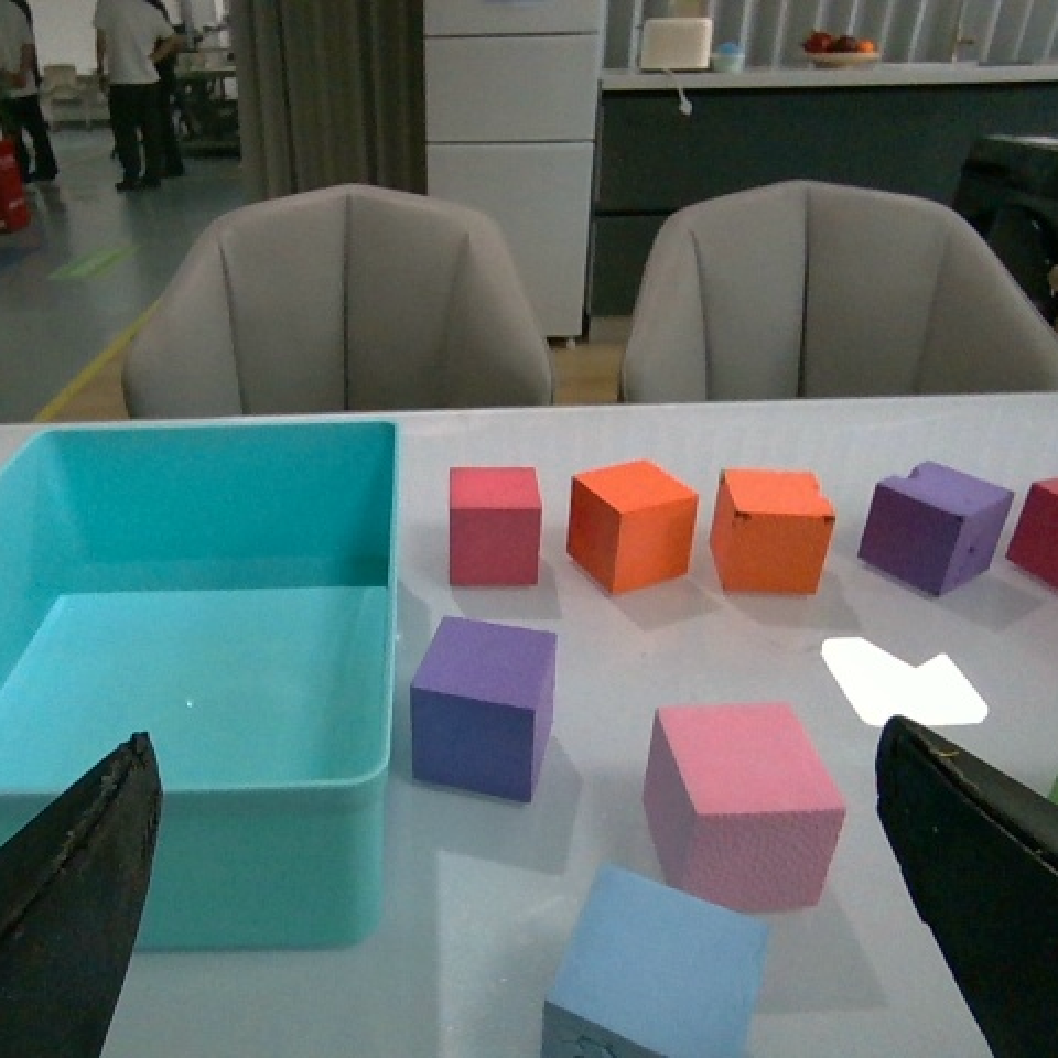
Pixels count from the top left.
<question>Let's figure out how wide the purple cube near (935, 519) is.</question>
<answer>I'd say 8.2 centimetres.</answer>
<question>Estimate the distance between the camera and the purple cube near (935, 519).</question>
<answer>54.6 centimetres.</answer>
<question>What's the camera's distance to the teal bin?</question>
<answer>Around 59.5 centimetres.</answer>
